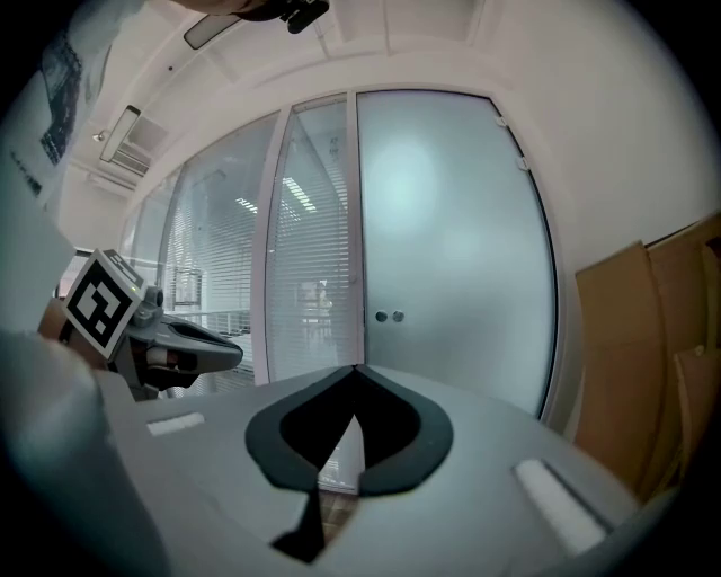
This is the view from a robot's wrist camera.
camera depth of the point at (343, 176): 65 cm
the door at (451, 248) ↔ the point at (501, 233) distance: 24 cm
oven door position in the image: not found
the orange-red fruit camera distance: not in view
